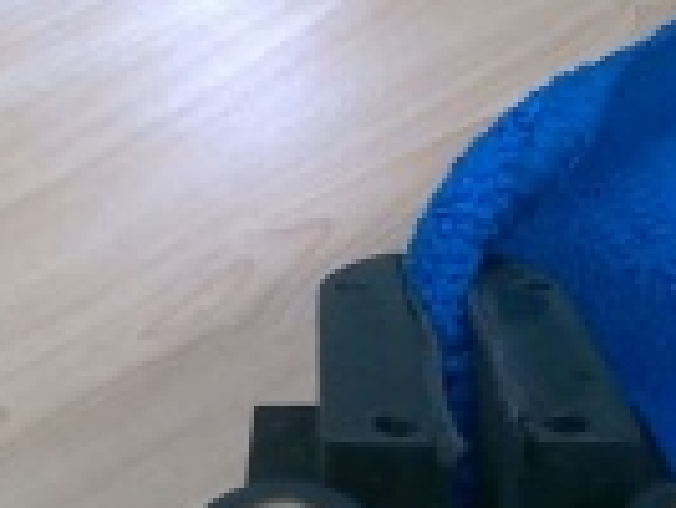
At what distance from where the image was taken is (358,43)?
1.183ft

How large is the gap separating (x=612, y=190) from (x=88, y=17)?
0.273 metres

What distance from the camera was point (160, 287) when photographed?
28.7cm

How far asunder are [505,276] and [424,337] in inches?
0.63

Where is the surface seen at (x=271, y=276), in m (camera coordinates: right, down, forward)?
(-0.017, 0.006, 0.290)

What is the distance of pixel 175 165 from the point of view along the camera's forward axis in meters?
0.320

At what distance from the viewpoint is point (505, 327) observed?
3.73 inches

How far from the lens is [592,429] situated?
0.255ft

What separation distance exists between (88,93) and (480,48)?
0.125 metres

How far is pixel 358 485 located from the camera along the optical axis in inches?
3.10

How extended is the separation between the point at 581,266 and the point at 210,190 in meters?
0.192

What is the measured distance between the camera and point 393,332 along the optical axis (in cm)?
9.6

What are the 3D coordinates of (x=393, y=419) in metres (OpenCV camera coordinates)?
(0.004, 0.012, 0.082)

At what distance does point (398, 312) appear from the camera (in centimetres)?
9.9

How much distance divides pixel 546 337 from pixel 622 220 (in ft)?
0.153

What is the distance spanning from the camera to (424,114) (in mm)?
336

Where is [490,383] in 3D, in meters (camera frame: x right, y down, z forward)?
(0.012, 0.010, 0.088)
